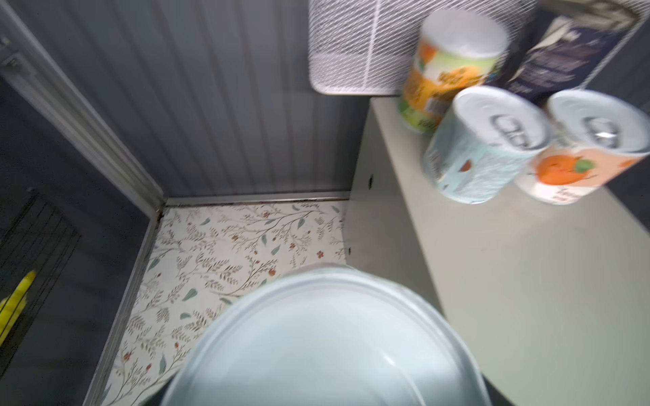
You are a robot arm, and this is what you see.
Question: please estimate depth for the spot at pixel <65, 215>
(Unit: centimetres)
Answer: 40.4

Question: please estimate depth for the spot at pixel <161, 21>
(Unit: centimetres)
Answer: 33.0

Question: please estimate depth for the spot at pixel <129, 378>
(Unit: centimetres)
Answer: 40.6

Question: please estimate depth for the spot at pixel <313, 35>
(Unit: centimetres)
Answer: 25.6

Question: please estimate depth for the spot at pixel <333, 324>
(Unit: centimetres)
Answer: 6.5

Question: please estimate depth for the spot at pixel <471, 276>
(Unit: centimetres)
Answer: 17.4

